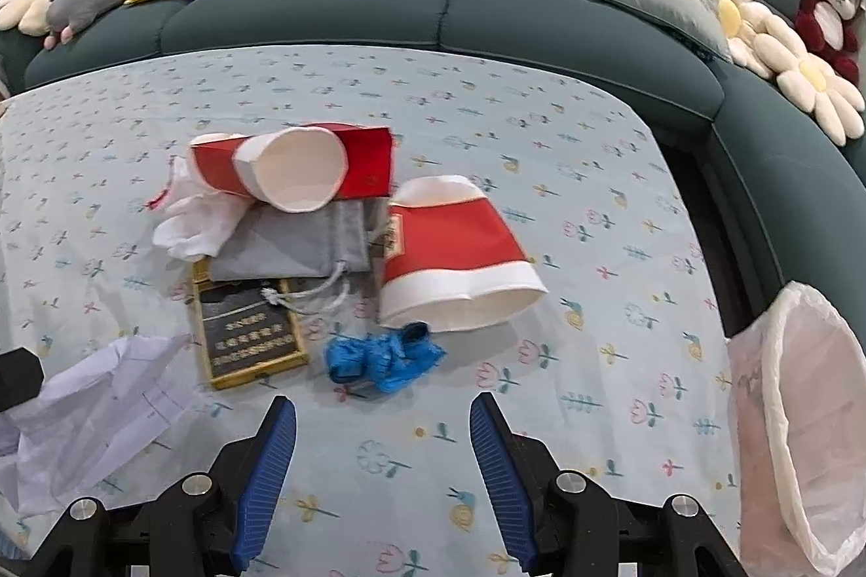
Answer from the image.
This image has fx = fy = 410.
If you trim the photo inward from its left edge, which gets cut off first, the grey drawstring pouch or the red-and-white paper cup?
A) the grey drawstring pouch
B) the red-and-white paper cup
A) the grey drawstring pouch

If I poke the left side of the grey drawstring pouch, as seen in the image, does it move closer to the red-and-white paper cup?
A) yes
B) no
A) yes

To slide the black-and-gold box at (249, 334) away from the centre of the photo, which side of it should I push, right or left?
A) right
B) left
A) right

